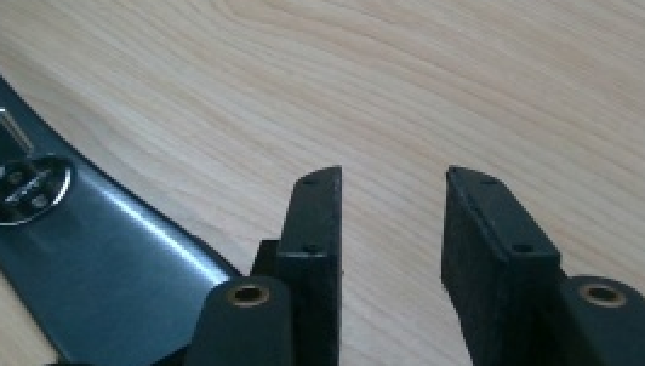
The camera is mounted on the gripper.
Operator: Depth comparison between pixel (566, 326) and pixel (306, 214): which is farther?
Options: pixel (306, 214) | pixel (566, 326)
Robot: pixel (306, 214)
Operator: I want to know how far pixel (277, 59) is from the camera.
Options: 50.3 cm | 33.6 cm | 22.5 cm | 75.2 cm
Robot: 22.5 cm
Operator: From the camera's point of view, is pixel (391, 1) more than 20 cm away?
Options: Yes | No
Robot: Yes
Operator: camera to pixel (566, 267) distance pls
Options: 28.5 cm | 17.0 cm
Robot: 17.0 cm
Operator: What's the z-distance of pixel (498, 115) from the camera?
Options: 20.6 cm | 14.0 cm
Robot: 20.6 cm
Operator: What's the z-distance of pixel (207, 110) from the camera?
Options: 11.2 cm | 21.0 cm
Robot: 21.0 cm
